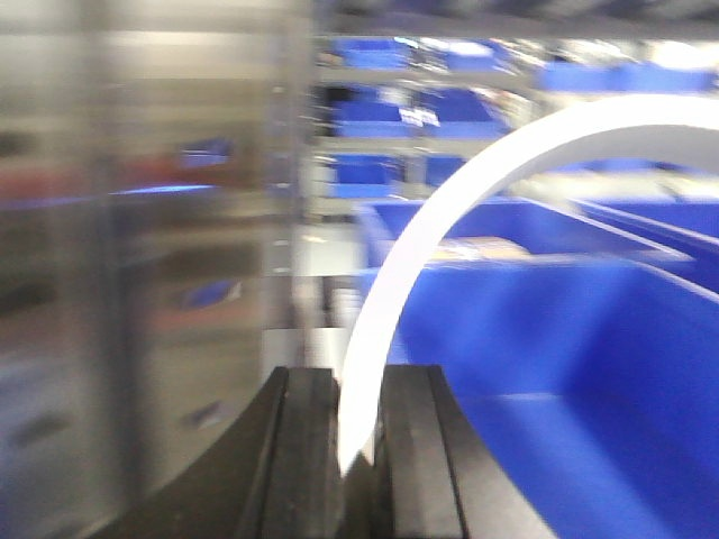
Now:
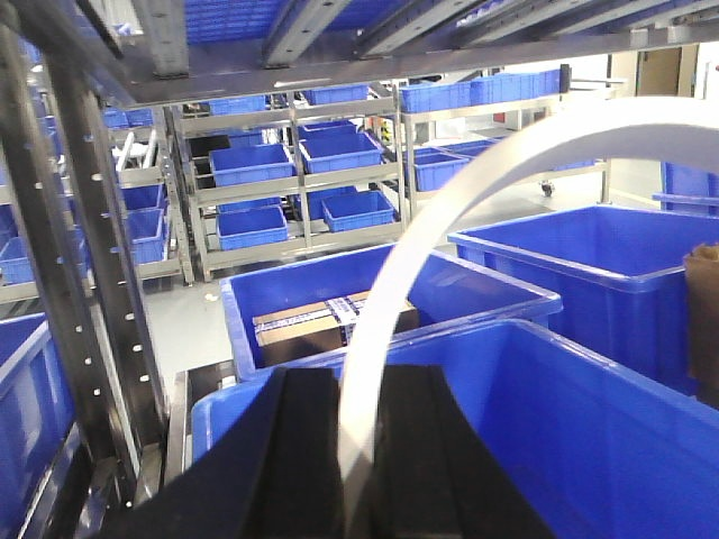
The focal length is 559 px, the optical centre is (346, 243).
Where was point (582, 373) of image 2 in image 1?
[695, 306]
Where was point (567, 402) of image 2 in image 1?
[674, 334]
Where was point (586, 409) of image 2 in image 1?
[693, 339]
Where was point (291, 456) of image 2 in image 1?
on the gripper
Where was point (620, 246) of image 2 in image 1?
out of view
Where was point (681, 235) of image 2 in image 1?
out of view
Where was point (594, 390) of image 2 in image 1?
[705, 321]
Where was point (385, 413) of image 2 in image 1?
on the gripper
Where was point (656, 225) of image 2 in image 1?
out of view
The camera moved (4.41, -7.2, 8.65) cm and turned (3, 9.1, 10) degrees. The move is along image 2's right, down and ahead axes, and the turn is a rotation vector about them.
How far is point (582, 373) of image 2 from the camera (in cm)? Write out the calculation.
Match in image 1: (695, 306)
Lens distortion: small
Without the rotation = (695, 306) rotated by (-3, -9.1, -10) degrees = (591, 280)
Parallax in y = 280 - 373 = -93 px
Pixels from centre = 280 - 243 = 37 px
Depth = (focal length * move down - pixels from centre * move ahead) / parallax = (559 * (-7.2) - 37 * 8.65) / (-93) = (-4024.8 - 320.05) / (-93) = -4344.85 / (-93) = 46.7 cm
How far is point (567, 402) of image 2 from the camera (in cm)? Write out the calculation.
Match in image 1: (674, 334)
Lens distortion: small
Without the rotation = (674, 334) rotated by (-3, -9.1, -10) degrees = (578, 309)
Parallax in y = 309 - 402 = -93 px
Pixels from centre = 309 - 243 = 66 px
Depth = (focal length * move down - pixels from centre * move ahead) / parallax = (559 * (-7.2) - 66 * 8.65) / (-93) = (-4024.8 - 570.9) / (-93) = -4595.7 / (-93) = 49.4 cm
